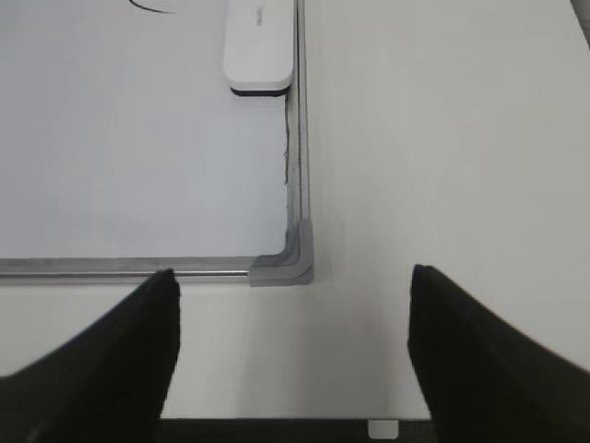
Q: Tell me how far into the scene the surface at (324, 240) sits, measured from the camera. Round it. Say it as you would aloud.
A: Fourteen inches
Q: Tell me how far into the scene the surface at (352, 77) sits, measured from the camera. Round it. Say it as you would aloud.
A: Seventeen inches
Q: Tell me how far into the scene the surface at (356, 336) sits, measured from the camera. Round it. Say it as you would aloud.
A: Twelve inches
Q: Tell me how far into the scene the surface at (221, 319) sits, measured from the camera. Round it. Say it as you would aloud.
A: Twelve inches
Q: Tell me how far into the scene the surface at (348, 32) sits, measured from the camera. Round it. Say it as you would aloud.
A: Eighteen inches
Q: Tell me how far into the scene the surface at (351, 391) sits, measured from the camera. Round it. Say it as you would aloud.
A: Eleven inches
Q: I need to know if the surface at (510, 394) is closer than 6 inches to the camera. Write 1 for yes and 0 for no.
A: 1
